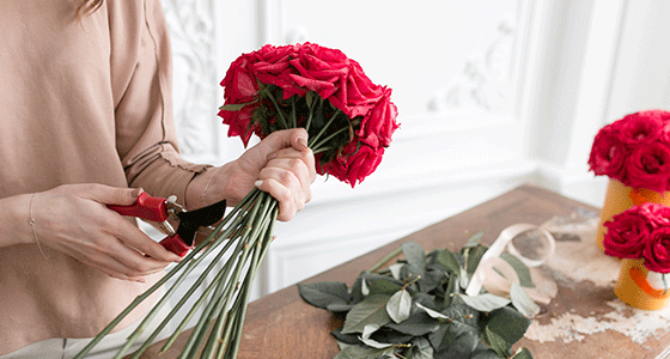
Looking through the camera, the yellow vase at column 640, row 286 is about 1077mm away.
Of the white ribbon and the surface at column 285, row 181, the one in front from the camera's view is the surface at column 285, row 181.
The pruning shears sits 802mm from the camera.
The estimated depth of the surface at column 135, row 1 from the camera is 964mm.
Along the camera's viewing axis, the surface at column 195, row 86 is 1517mm out.
